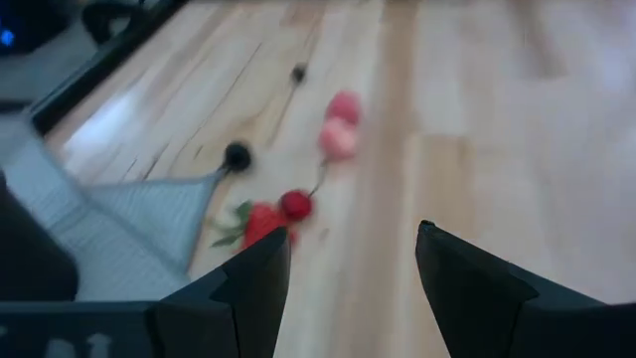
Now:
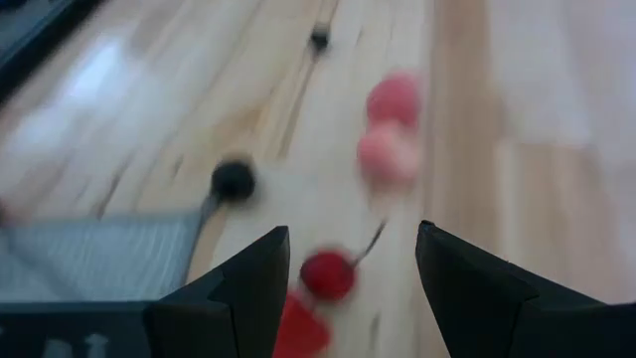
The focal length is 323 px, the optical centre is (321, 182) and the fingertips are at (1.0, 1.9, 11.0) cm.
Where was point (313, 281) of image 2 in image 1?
[286, 206]
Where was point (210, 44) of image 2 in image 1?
[220, 77]
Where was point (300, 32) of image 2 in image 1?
[285, 69]
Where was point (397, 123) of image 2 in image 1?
[343, 120]
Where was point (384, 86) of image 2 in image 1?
[337, 98]
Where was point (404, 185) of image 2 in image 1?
[348, 159]
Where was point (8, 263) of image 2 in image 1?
[84, 209]
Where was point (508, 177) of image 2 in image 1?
[414, 155]
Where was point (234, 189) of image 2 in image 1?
[237, 159]
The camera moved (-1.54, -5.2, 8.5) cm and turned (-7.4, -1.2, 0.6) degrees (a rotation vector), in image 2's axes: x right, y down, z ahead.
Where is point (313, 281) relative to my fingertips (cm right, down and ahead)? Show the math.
Match in image 1: (286, 206)
Lens distortion: small
With the camera's turn undone = (286, 206) rotated by (7.4, 1.2, -0.6) degrees = (293, 165)
Parallax in y = 165 − 281 = -116 px
Pixels from centre = 165 − 182 = -17 px
Depth = (focal length × move down − pixels from centre × move ahead) / parallax = (323 × (-5.2) − (-17) × 8.5) / (-116) = (-1679.6 − (-144.5)) / (-116) = -1535.1 / (-116) = 13.2 cm
Right of the camera = (x − centre x) × depth / focal length = (313 − 321) × 13.2 / 323 = -0.3 cm
Down from the camera = (y − centre y) × depth / focal length = (281 − 182) × 13.2 / 323 = 4.0 cm
From the fingertips = (right, down, depth) − fingertips = (-0.3, 4.0, 13.2) − (1.0, 1.9, 11.0) = (-1.3, 2.1, 2.2) cm
Would closing now pinch that exact spot? no
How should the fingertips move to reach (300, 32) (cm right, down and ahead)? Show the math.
Match in image 1: (285, 69)
Lens distortion: small, but there's too little parallax to triangulate reliably
Estimated depth ≈ 25.1 cm
Right of the camera = (x − centre x) × depth / focal length = (300 − 321) × 25.1 / 323 = -1.6 cm
Down from the camera = (y − centre y) × depth / focal length = (32 − 182) × 25.1 / 323 = -11.7 cm
From the fingertips = (right, down, depth) − fingertips = (-1.6, -11.7, 25.1) − (1.0, 1.9, 11.0) = (-2.6, -13.6, 14.1) cm
Would closing now pinch that exact spot? no
